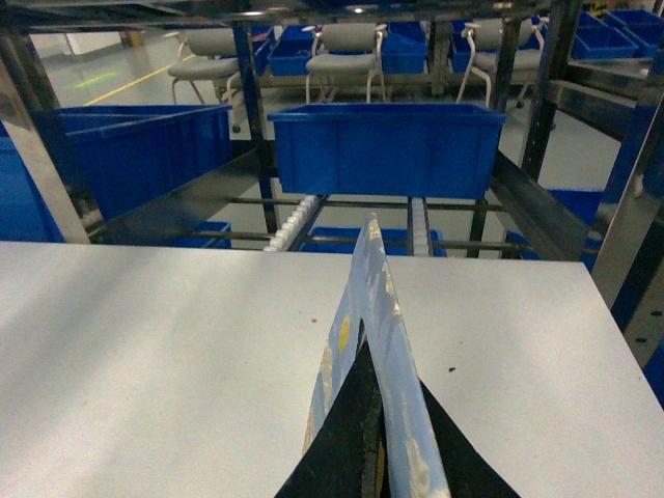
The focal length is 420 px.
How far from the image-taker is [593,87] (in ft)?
2.766

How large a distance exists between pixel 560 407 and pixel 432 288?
0.163m

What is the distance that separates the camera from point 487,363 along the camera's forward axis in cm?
35.7

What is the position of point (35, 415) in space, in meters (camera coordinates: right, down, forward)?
(-0.248, 0.131, 0.337)

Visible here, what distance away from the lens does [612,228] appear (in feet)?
1.406

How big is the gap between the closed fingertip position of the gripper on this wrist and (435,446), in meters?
0.037

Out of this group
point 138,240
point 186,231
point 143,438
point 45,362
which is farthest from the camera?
point 186,231

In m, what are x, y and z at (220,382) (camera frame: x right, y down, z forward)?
(-0.102, 0.109, 0.355)

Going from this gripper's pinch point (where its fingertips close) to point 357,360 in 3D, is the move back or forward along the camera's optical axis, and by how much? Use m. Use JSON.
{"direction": "back", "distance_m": 0.019}

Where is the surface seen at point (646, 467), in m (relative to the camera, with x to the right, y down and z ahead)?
(0.207, 0.143, 0.279)

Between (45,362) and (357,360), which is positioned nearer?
(357,360)

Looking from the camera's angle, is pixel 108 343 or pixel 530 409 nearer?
pixel 530 409

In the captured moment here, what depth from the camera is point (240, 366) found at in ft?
1.205

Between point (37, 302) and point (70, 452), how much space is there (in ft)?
0.719

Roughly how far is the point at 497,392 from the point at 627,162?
26.3 cm

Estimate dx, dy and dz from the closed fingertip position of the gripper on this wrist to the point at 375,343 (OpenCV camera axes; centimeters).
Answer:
(-0.1, -0.4, -1.2)

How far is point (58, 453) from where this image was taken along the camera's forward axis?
0.309 meters

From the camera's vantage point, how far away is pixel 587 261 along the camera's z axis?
472 millimetres

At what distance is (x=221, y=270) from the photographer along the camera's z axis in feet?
1.591

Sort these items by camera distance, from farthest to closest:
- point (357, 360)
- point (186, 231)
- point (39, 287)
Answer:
point (186, 231), point (39, 287), point (357, 360)

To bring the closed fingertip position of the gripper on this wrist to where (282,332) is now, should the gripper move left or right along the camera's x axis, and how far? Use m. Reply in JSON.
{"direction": "left", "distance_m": 0.064}

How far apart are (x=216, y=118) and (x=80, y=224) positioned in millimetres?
685

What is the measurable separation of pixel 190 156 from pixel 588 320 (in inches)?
35.41

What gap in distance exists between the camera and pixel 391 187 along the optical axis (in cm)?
90.4

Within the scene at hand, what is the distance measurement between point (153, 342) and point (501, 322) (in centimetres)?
33.5

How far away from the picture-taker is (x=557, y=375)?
34.4 centimetres

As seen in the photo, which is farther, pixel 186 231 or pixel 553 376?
pixel 186 231
